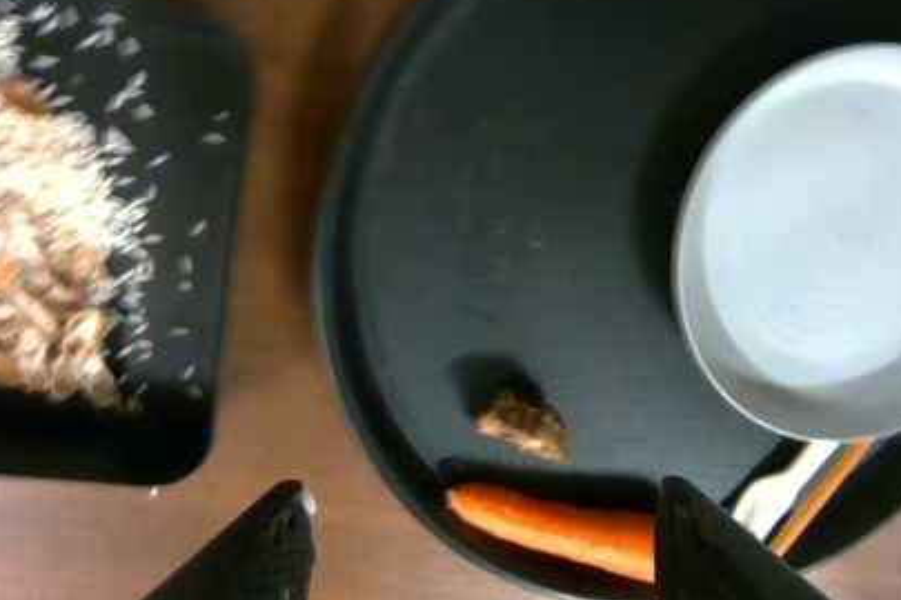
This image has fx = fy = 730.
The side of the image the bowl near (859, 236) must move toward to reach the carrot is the left.
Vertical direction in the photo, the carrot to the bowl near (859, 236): up.
